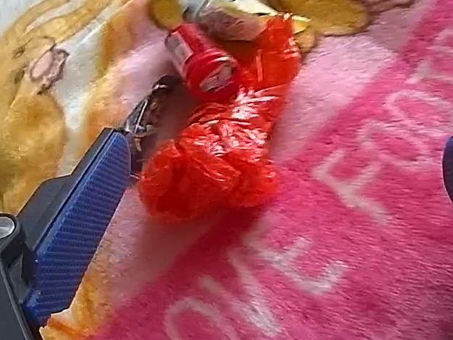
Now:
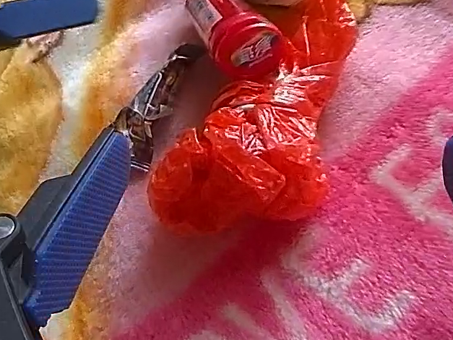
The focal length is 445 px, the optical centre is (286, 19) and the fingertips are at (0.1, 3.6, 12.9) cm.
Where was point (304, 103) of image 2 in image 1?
[257, 118]
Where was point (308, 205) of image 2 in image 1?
[259, 195]
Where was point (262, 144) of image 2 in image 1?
[222, 148]
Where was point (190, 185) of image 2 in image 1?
[171, 182]
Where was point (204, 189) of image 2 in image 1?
[182, 185]
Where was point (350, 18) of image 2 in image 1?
[293, 50]
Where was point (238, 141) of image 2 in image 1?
[204, 147]
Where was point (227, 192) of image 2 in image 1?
[199, 186]
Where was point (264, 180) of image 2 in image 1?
[224, 174]
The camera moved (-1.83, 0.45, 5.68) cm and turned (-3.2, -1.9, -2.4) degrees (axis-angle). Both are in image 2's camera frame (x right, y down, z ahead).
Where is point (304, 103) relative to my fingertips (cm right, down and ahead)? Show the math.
In image 1: (257, 118)
Lens distortion: small
Without the rotation = (257, 118) rotated by (3.2, 1.9, 2.4) degrees = (268, 91)
Shift in x = 268 - 304 = -36 px
Pixels from centre = 268 - 286 = -18 px
Depth = (focal length × move right - pixels from centre × move ahead) / shift = (445 × (-1.83) - (-18) × 5.68) / (-36) = (-814.35 - (-102.24)) / (-36) = -712.11 / (-36) = 19.8 cm
Right of the camera = (x - centre x) × depth / focal length = (304 - 286) × 19.8 / 445 = 0.8 cm
Down from the camera = (y - centre y) × depth / focal length = (103 - 19) × 19.8 / 445 = 3.7 cm
Offset = (right, down, depth) - fingertips = (0.8, 3.7, 19.8) - (0.1, 3.6, 12.9) = (0.7, 0.1, 6.9) cm
Between the fingers? no
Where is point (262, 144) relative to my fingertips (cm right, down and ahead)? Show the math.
In image 1: (222, 148)
Lens distortion: too large to triangulate
Depth ≈ 16.2 cm
Right of the camera ≈ -0.9 cm
Down from the camera ≈ 4.7 cm
Offset = (right, down, depth) - fingertips = (-0.9, 4.7, 16.2) - (0.1, 3.6, 12.9) = (-1.0, 1.1, 3.3) cm
Between the fingers? no
